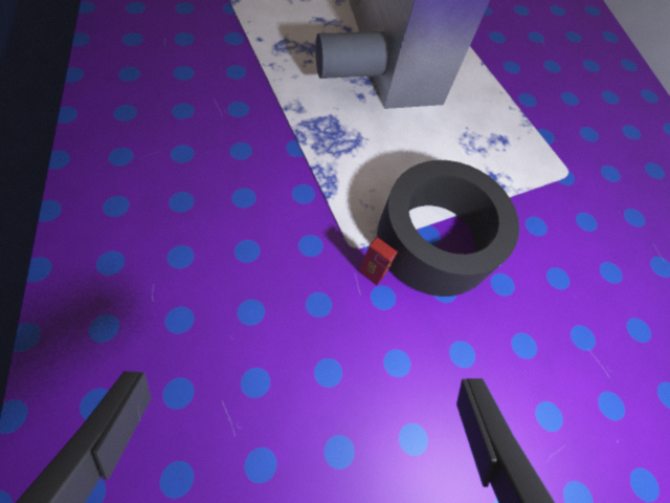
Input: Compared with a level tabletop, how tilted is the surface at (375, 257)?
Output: 89 deg
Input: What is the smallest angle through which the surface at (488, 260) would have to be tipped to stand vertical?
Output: 90 deg
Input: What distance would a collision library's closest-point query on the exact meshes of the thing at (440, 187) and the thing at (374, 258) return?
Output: 0.8 centimetres
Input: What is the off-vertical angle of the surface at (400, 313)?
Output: 90 deg
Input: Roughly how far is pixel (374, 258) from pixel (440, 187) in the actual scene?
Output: 10.1 centimetres
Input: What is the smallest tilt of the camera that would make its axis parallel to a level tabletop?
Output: 63 deg
